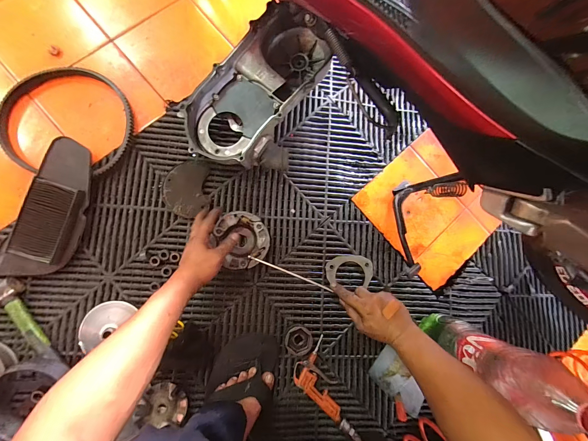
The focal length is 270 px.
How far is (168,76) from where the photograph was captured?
609mm

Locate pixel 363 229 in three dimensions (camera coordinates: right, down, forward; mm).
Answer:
(155, 20, 606)

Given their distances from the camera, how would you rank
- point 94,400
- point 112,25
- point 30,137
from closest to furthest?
point 94,400 < point 30,137 < point 112,25

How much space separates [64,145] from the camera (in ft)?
1.688

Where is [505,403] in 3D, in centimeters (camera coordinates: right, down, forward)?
(24.2, 21.0, 31.2)

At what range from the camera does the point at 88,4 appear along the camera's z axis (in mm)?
603

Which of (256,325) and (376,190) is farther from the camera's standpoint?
(376,190)

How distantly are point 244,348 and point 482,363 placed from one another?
40.7cm

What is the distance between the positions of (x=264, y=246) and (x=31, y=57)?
624 mm

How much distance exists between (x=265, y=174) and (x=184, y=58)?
32.3cm

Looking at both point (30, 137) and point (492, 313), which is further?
point (492, 313)

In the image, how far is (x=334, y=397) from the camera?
1.813 feet

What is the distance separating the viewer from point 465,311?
1.963ft

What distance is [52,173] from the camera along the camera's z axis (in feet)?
1.653

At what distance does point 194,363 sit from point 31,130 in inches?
22.13

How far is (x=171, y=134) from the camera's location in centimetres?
58.5

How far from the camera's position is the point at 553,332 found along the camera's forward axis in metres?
0.625

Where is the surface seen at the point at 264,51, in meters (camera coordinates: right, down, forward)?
(-0.064, -0.370, 0.597)

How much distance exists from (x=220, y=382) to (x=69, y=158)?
0.514 m

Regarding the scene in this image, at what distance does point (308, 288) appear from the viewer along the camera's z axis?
0.583 meters

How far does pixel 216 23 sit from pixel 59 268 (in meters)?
0.635

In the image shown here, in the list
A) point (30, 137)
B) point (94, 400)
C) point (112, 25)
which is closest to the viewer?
point (94, 400)

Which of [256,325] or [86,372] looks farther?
[256,325]
